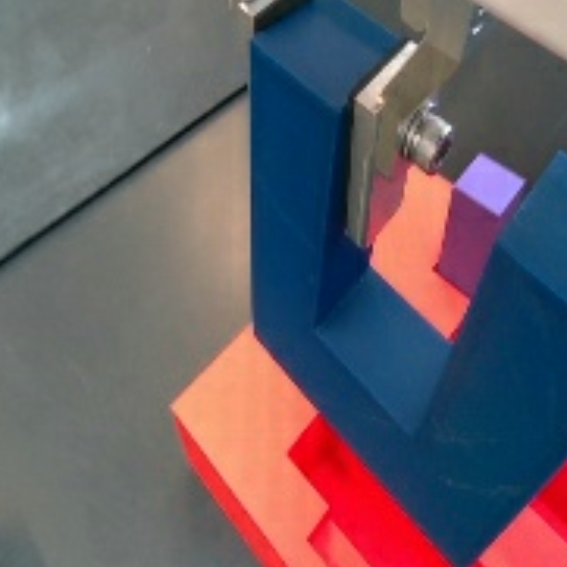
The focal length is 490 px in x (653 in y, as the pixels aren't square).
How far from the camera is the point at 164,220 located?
434mm

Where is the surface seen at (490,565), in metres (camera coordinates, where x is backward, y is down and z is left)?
(-0.227, 0.099, -0.097)

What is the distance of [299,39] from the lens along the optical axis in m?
0.123

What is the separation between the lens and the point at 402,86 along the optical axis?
110mm

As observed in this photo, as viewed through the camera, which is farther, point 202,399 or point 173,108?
point 173,108

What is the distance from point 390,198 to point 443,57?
0.034 metres

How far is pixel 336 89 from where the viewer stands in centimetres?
11.4

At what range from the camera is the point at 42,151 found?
1.422ft

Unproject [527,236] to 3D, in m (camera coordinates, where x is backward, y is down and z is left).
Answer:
(-0.096, -0.007, -0.049)

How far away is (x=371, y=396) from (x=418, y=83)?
7.4 cm

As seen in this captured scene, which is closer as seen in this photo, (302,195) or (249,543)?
(302,195)

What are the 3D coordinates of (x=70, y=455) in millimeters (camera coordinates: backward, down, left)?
(-327, 85, 140)

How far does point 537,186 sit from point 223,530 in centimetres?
25.0

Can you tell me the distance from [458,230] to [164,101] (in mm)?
317

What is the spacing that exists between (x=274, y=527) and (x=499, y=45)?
1.052ft

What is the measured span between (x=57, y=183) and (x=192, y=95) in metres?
0.147

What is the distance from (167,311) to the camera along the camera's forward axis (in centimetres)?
38.4

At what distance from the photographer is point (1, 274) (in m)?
0.412

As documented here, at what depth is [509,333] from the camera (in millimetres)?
102

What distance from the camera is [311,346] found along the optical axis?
167 millimetres

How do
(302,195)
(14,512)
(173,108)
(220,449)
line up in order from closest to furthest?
(302,195) < (220,449) < (14,512) < (173,108)

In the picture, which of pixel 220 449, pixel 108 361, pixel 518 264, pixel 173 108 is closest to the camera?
pixel 518 264

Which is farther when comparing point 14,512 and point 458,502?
point 14,512
